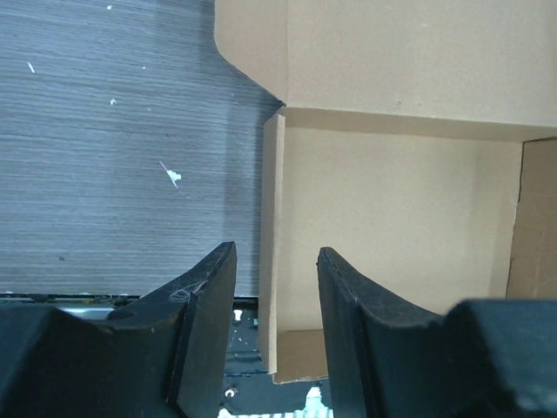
Q: Guess how far pixel (171, 329) is from the lens. (in cm)
A: 6.3 cm
Q: Pixel (457, 118) and pixel (36, 158): distance? (in cm)
A: 30.9 cm
Q: What depth does the camera see pixel (118, 150) at? (in cm)
A: 25.8 cm
Q: How far away from the viewer does pixel (334, 338) sit? (in cm)
A: 10.5 cm
Q: Pixel (36, 158) — depth? (in cm)
A: 24.7 cm
